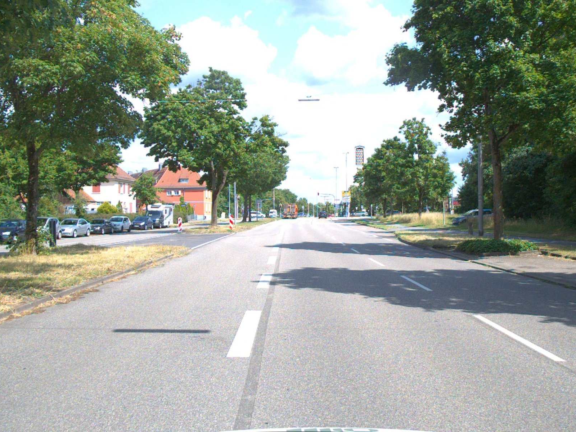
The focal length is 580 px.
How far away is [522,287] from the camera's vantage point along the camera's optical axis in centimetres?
1294

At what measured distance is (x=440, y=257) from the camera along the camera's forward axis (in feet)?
72.0

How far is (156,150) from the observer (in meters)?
51.5

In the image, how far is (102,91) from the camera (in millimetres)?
18059

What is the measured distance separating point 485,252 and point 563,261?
365cm

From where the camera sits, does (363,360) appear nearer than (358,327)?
Yes

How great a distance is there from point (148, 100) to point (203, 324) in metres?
13.4

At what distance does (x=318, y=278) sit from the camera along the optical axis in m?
14.5

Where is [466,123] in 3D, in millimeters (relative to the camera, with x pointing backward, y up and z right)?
(-24080, 3673, 7456)

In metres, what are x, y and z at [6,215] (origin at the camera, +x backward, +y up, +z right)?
(-40.37, 0.05, -19.30)

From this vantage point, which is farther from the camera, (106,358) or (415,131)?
(415,131)

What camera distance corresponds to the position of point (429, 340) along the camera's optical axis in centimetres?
745

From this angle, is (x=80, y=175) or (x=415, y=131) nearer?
(x=80, y=175)

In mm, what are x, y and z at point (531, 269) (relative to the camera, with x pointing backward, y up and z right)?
(-17489, -1544, 7379)

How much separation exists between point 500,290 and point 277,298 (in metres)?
5.01

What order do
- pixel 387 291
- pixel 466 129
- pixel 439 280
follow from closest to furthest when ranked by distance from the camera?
1. pixel 387 291
2. pixel 439 280
3. pixel 466 129

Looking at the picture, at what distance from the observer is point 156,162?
2057 inches

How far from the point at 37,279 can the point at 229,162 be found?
44367mm

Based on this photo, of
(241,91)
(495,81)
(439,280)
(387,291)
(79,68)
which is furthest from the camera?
(241,91)

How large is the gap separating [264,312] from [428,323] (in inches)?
104

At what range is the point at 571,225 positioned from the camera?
113ft

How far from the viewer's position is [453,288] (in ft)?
41.7

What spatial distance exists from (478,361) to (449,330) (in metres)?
1.71
